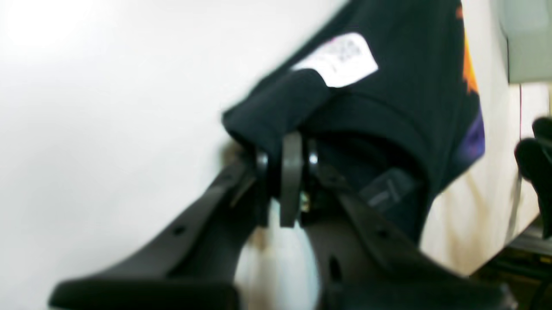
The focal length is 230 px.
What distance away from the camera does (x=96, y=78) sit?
0.108 metres

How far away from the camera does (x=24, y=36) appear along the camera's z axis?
94mm

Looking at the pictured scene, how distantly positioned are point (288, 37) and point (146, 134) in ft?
0.368

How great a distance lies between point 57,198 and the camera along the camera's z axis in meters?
0.101

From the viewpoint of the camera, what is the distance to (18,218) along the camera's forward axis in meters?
0.094

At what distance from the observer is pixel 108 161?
0.364 feet

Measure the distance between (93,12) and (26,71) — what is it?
0.038 metres

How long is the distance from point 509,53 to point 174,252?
662mm

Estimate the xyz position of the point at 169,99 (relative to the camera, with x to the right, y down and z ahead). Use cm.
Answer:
(-5.9, -3.1, 12.4)

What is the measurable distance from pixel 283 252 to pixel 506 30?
60.1 cm

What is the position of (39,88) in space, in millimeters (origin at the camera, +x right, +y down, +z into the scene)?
(-102, -29, 97)

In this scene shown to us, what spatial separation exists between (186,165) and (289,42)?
4.25 inches

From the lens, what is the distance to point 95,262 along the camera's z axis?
109 millimetres

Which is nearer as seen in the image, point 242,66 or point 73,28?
point 73,28

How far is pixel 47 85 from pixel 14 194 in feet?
0.154

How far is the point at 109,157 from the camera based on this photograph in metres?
0.111

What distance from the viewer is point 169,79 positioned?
0.407ft

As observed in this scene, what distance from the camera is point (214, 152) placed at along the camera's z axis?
0.138 metres

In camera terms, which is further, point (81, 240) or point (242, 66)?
point (242, 66)

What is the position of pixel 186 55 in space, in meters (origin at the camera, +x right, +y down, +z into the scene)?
(-0.052, -0.056, 0.128)
